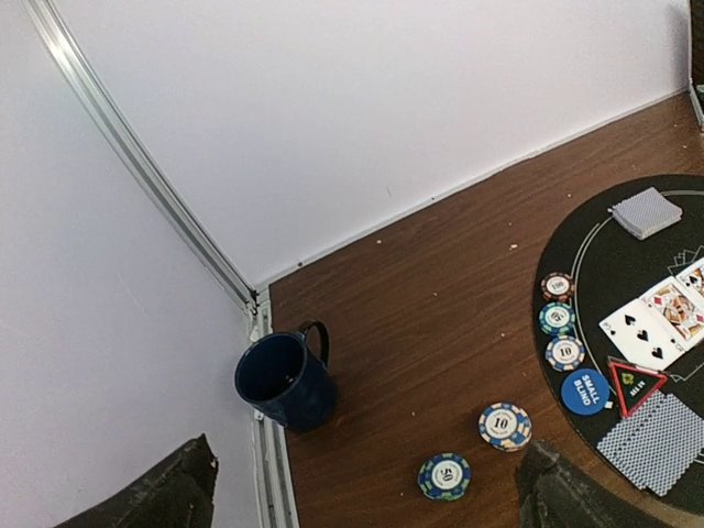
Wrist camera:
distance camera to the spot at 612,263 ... 380 mm.
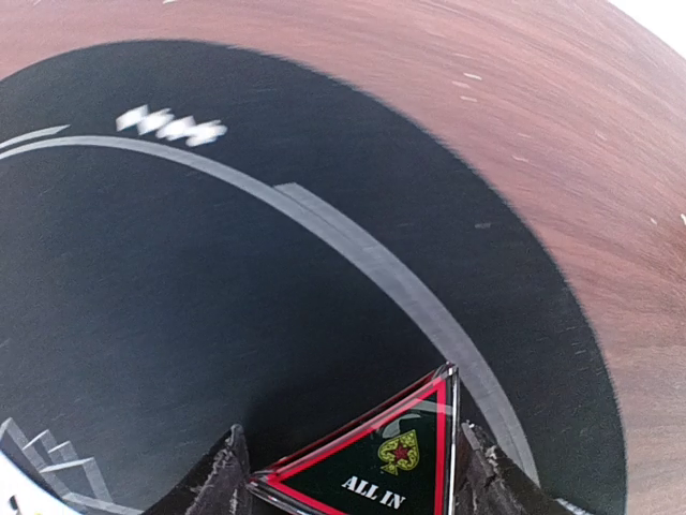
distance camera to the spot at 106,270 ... 103 mm.
